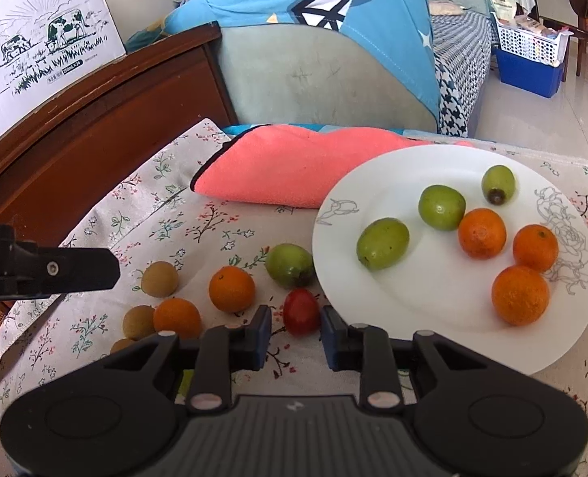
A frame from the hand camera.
Range to pixel (453, 56)? 47.6 centimeters
depth from camera for pixel (154, 385) 6.0 centimeters
camera to pixel (236, 280) distance pls 18.3 centimeters
